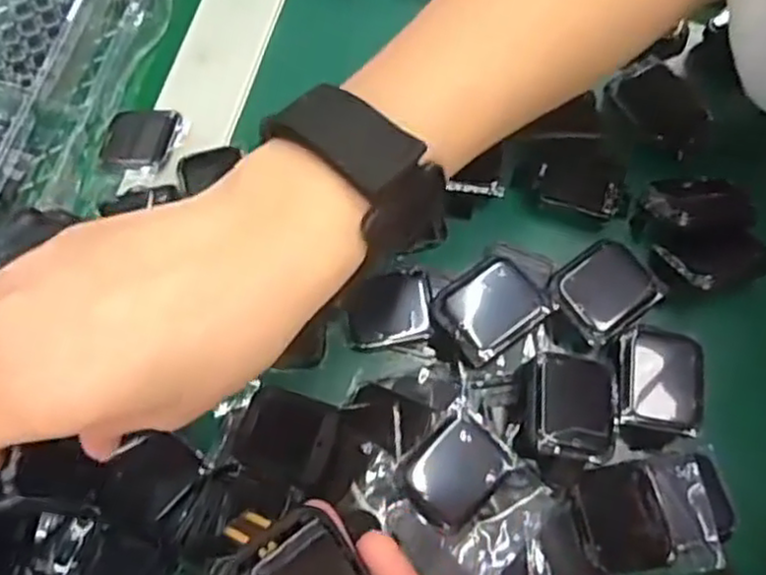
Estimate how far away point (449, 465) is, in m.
0.273
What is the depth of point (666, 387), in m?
0.288
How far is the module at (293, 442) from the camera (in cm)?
28.3
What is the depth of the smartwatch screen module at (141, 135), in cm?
33.7
